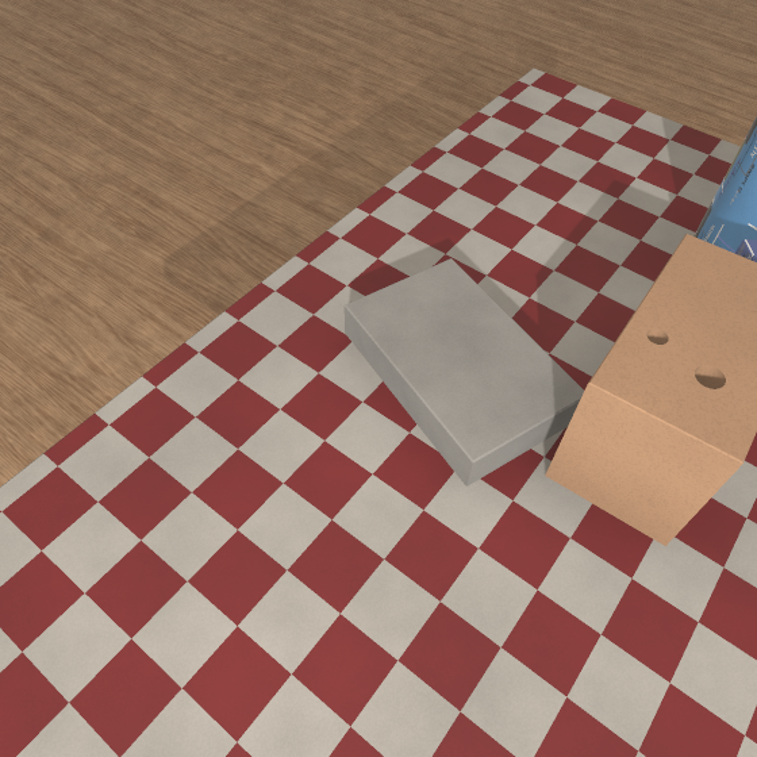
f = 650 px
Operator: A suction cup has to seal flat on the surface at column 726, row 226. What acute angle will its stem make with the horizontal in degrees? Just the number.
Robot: 0
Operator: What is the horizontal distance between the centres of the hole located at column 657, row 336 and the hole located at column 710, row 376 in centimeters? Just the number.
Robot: 2.4
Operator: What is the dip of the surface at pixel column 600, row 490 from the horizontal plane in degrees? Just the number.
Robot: 90
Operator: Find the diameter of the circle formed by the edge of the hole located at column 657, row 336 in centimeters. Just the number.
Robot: 0.8
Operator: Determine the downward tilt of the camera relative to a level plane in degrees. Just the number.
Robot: 53
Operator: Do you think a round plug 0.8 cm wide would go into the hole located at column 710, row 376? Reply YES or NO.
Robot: YES
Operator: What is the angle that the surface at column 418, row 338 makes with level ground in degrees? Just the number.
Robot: 0
